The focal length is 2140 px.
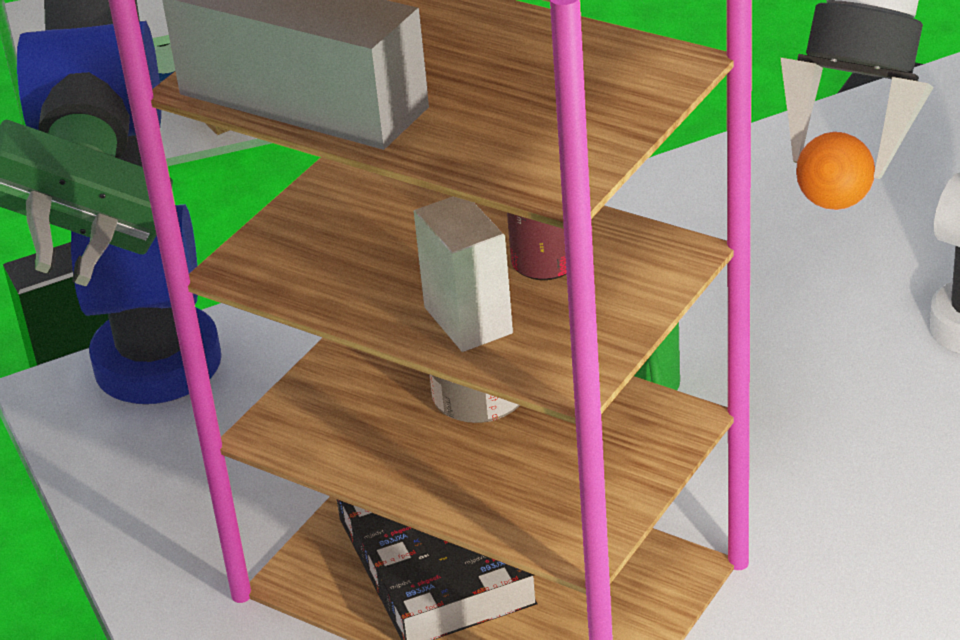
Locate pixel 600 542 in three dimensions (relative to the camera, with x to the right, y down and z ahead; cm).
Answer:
(8.7, 16.1, 155.0)

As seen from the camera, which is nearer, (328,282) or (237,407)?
(328,282)

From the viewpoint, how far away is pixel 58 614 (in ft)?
9.63

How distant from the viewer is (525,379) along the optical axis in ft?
5.03

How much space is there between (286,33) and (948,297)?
862 millimetres

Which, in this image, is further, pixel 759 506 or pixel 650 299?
pixel 759 506

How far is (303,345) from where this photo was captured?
84.16 inches

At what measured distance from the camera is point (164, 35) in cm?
364.5

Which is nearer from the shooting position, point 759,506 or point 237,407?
point 759,506

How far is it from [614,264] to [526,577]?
315 mm

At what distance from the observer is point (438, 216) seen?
154.2 cm

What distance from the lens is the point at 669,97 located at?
4.919 ft

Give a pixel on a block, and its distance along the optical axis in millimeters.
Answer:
(305, 62), 1464 millimeters

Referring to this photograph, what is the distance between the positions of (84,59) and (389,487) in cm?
44.4

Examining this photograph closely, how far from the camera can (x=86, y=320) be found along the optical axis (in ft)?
10.41

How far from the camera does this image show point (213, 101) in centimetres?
153.7

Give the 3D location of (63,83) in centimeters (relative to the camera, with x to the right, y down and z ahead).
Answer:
(-34.7, -19.7, 178.0)

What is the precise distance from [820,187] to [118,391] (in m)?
0.77
